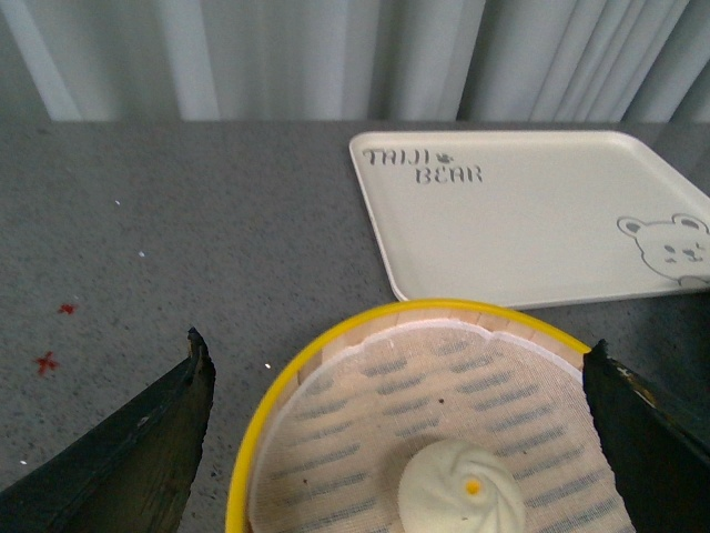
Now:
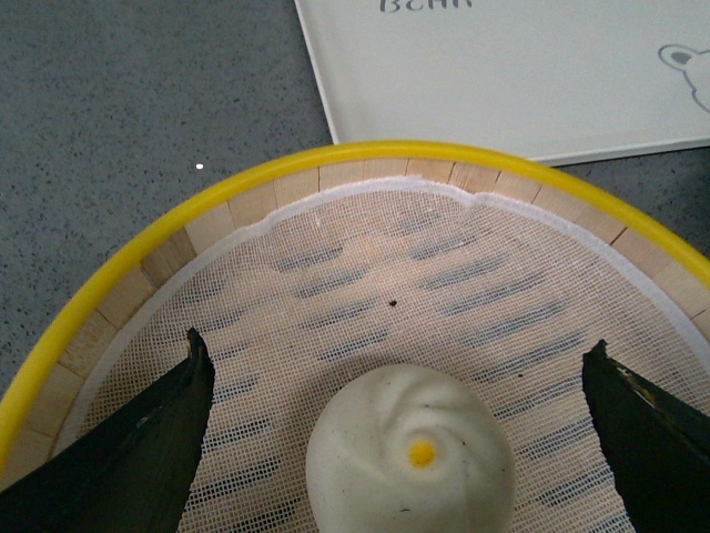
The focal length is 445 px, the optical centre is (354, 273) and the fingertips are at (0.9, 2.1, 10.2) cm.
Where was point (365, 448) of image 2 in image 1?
[439, 484]
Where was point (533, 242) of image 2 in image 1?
[530, 365]
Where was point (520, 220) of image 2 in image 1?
[522, 350]
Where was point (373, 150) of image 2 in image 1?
[430, 304]
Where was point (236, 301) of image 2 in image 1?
[342, 394]
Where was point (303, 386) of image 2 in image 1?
[388, 453]
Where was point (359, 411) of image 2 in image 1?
[433, 463]
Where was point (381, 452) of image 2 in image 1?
[449, 486]
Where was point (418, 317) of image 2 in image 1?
[458, 411]
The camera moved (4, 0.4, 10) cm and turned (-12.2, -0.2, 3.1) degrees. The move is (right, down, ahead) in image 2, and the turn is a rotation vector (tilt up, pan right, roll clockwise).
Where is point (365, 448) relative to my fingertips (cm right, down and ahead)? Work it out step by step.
Same point in image 1: (439, 484)
Lens distortion: small
Without the rotation = (439, 484) rotated by (12.2, 0.2, -3.1) degrees = (443, 373)
Parallax in x = 443 − 365 = 78 px
Pixels from centre = 443 − 354 = 89 px
Depth = (focal length × move right − pixels from centre × move ahead) ÷ parallax = (445 × 4 − 89 × 10) ÷ 78 = (1780 − 890) ÷ 78 = 890 ÷ 78 = 11.4 cm
Right of the camera = (x − centre x) × depth ÷ focal length = (365 − 354) × 11.4 ÷ 445 = 0.3 cm
Down from the camera = (y − centre y) × depth ÷ focal length = (448 − 273) × 11.4 ÷ 445 = 4.5 cm
From the fingertips = (right, down, depth) − fingertips = (0.3, 4.5, 11.4) − (0.9, 2.1, 10.2) = (-0.6, 2.4, 1.2) cm
Between the fingers? no
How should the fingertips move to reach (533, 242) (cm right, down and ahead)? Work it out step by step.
Same point in image 1: (530, 365)
Lens distortion: small
Without the rotation = (530, 365) rotated by (12.2, 0.2, -3.1) degrees = (531, 260)
Parallax in y = 260 − 242 = 18 px
Pixels from centre = 260 − 273 = -13 px
Depth = (focal length × move down − pixels from centre × move ahead) ÷ parallax = (445 × 0.4 − (-13) × 10) ÷ 18 = (178 − (-130)) ÷ 18 = 308 ÷ 18 = 17.1 cm
Right of the camera = (x − centre x) × depth ÷ focal length = (533 − 354) × 17.1 ÷ 445 = 6.9 cm
Down from the camera = (y − centre y) × depth ÷ focal length = (242 − 273) × 17.1 ÷ 445 = -1.2 cm
From the fingertips = (right, down, depth) − fingertips = (6.9, -1.2, 17.1) − (0.9, 2.1, 10.2) = (6.0, -3.3, 6.9) cm
Between the fingers? no
